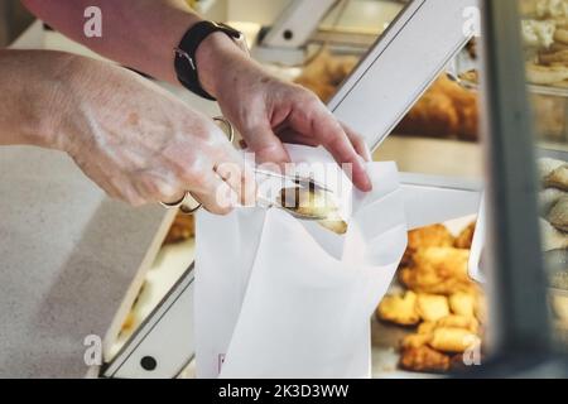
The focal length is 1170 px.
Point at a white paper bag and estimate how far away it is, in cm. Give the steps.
Pixel: (295, 285)
Endpoints: (197, 359), (402, 207)
Apparent size = √((402 − 197)² + (359 − 207)²) = 255 px
Physical size ≈ 20.7 cm
Depth = focal length × physical size / apparent size = 1170 × 20.7 / 255 = 95.0 cm
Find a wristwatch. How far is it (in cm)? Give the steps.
Pixel: (191, 49)
Endpoints: (181, 82), (220, 23)
Apparent size = √((220 − 181)² + (82 − 23)²) = 71 px
Physical size ≈ 6.7 cm
Depth = focal length × physical size / apparent size = 1170 × 6.7 / 71 = 110.4 cm
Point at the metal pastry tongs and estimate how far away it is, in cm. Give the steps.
Pixel: (263, 198)
Endpoints: (162, 203), (331, 192)
Apparent size = √((331 − 162)² + (203 − 192)²) = 169 px
Physical size ≈ 14.4 cm
Depth = focal length × physical size / apparent size = 1170 × 14.4 / 169 = 99.7 cm
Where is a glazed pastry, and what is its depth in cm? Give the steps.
Pixel: (438, 272)
Endpoints: (399, 273), (466, 270)
Apparent size = √((466 − 399)² + (273 − 270)²) = 67 px
Physical size ≈ 7.9 cm
Depth = focal length × physical size / apparent size = 1170 × 7.9 / 67 = 138.0 cm
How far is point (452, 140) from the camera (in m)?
1.69
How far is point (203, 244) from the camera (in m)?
0.97
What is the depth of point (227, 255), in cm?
96.7
